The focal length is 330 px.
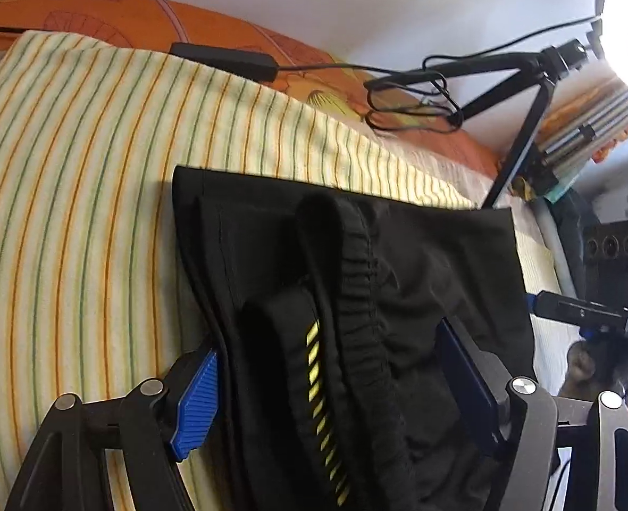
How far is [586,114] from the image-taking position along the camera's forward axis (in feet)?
1.011

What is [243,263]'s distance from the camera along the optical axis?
11.6 cm

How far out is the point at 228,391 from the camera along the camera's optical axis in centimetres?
9.8

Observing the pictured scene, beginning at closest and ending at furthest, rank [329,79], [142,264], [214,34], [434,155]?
[142,264] → [214,34] → [329,79] → [434,155]

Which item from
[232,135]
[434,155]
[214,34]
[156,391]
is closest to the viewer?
[156,391]

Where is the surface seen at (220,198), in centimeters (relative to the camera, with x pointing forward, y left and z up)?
(11.8, 3.5, 2.1)

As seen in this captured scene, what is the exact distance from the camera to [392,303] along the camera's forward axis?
0.491 ft

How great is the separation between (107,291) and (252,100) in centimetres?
11.8

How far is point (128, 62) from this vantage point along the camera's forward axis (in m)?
0.119

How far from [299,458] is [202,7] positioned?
0.890ft

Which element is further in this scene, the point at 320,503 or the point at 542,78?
the point at 542,78

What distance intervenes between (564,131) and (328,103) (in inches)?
14.72

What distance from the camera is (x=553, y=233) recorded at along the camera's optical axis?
0.433m

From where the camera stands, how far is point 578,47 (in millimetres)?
162

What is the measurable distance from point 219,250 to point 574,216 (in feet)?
1.814

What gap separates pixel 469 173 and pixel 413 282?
0.668 ft

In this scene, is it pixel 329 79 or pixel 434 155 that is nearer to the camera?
pixel 329 79

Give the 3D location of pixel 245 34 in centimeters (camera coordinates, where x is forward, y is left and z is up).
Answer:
(19.3, 5.3, 15.7)

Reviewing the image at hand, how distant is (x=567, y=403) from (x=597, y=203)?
95.9 centimetres

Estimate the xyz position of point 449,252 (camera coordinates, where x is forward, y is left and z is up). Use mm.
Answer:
(198, -86, 1)

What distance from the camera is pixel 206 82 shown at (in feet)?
0.473

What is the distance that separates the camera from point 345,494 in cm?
9.7

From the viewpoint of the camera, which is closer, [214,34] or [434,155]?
[214,34]
